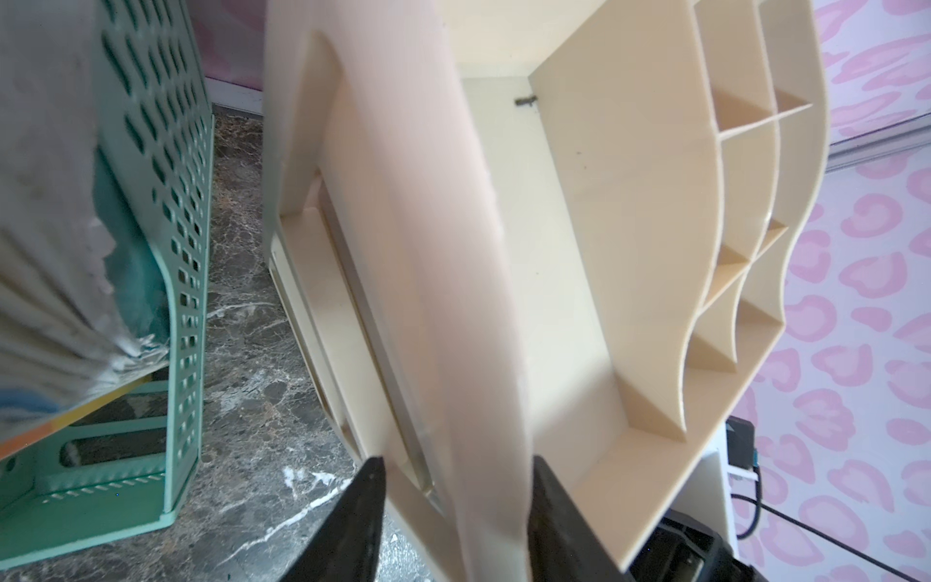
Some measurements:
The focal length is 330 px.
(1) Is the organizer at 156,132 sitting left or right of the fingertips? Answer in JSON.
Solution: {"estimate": "left"}
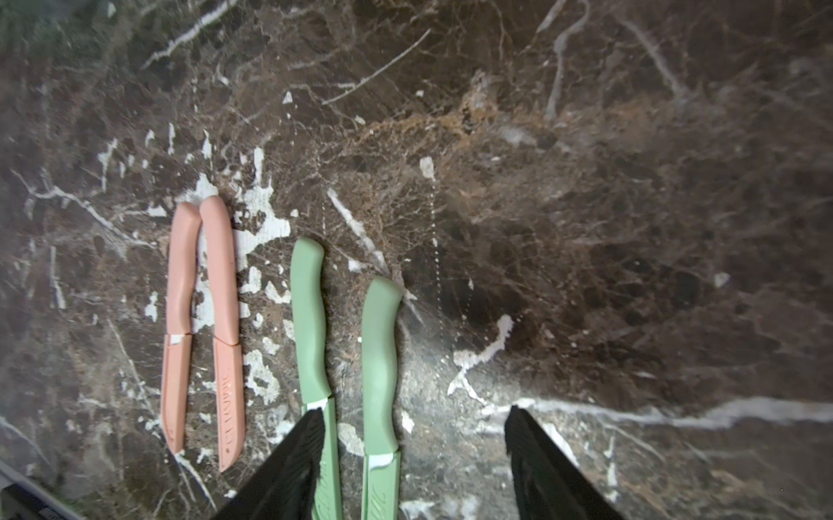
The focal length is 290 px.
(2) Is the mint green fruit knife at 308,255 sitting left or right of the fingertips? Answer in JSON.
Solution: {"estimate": "left"}
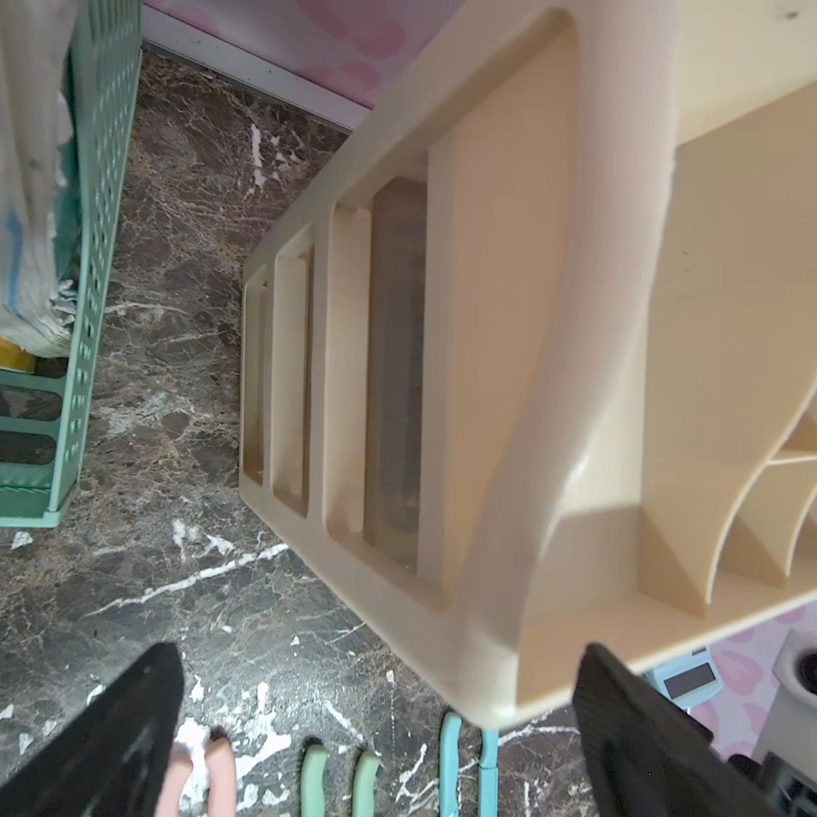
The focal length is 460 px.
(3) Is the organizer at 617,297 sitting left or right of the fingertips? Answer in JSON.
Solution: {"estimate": "right"}
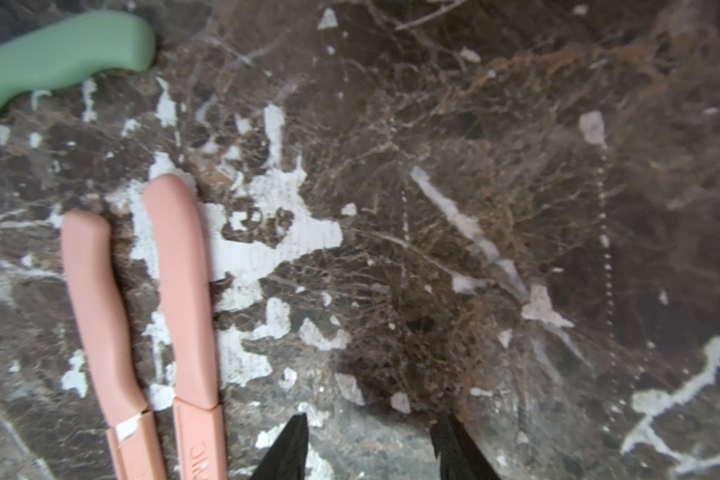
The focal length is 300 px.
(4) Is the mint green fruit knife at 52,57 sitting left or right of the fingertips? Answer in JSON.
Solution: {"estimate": "left"}
